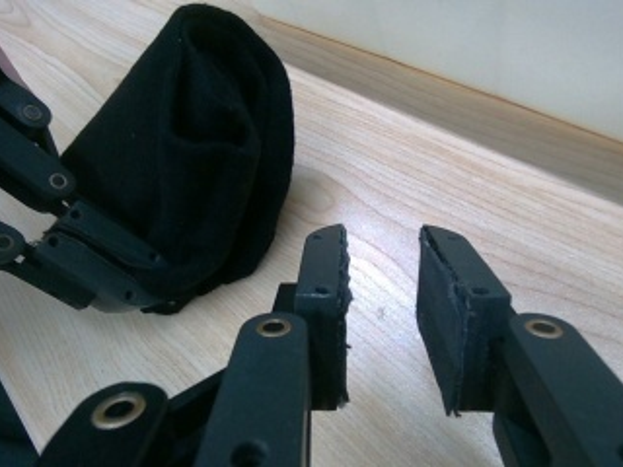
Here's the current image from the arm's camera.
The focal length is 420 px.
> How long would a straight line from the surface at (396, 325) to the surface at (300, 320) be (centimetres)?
around 7.4cm
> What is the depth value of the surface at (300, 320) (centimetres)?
around 6.9cm
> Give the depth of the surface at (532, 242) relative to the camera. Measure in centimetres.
around 13.5cm
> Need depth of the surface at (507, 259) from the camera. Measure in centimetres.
around 13.5cm
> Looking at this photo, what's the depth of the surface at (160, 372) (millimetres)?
around 151mm
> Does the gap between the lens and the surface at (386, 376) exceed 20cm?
no
